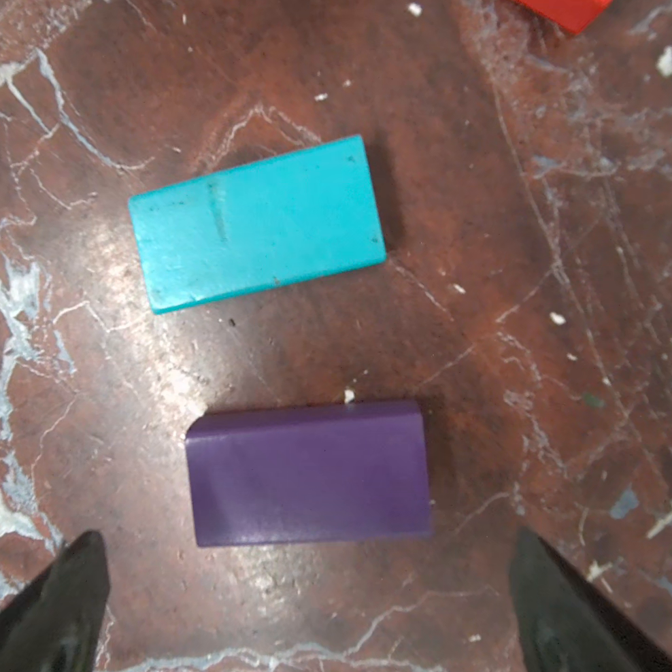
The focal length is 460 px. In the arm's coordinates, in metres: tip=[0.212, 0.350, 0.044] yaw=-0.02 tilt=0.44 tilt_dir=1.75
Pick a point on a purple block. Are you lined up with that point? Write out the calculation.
Purple block: pixel (305, 475)
Where the gripper would land: (316, 502)
Offset right in the picture: about -0.003 m
Offset up in the picture: about 0.007 m
Picture right, in the arm's axes = (cos(yaw), sin(yaw)) = (cos(-0.02), sin(-0.02)) = (1.000, -0.020)
Picture up, in the arm's axes = (-sin(yaw), cos(yaw)) = (0.020, 1.000)
Move = offset right * picture right + offset up * picture up = -0.003 * (1.000, -0.020) + 0.007 * (0.020, 1.000) = (-0.003, 0.007) m
New position = tip + move = (0.212, 0.350) + (-0.003, 0.007) = (0.209, 0.357) m
Length of the move = sqrt((-0.003)^2 + 0.007^2) = 0.008 m
Lined up (within 0.02 m)? 0.008 < 0.02, so yes
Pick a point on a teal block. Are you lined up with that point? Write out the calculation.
Teal block: pixel (258, 222)
Where the gripper would land: (316, 502)
Offset right in the picture: about -0.015 m
Offset up in the picture: about 0.066 m
Picture right, in the arm's axes = (cos(yaw), sin(yaw)) = (cos(-0.02), sin(-0.02)) = (1.000, -0.020)
Picture up, in the arm's axes = (-sin(yaw), cos(yaw)) = (0.020, 1.000)
Move = offset right * picture right + offset up * picture up = -0.015 * (1.000, -0.020) + 0.066 * (0.020, 1.000) = (-0.014, 0.066) m
New position = tip + move = (0.212, 0.350) + (-0.014, 0.066) = (0.198, 0.416) m
Length of the move = sqrt((-0.014)^2 + 0.066^2) = 0.067 m
Lined up (within 0.02 m)? 0.067 >= 0.02, so no
